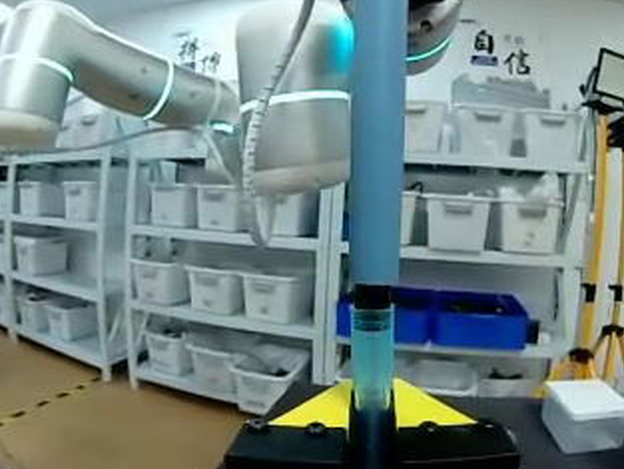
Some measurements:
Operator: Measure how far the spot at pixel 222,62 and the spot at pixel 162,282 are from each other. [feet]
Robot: Best guess: 5.0 feet.
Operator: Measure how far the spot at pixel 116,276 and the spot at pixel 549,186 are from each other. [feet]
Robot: Best guess: 8.9 feet.
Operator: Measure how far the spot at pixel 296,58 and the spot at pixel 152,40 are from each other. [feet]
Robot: Best guess: 10.2 feet.
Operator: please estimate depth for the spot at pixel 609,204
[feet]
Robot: Estimated at 6.3 feet.
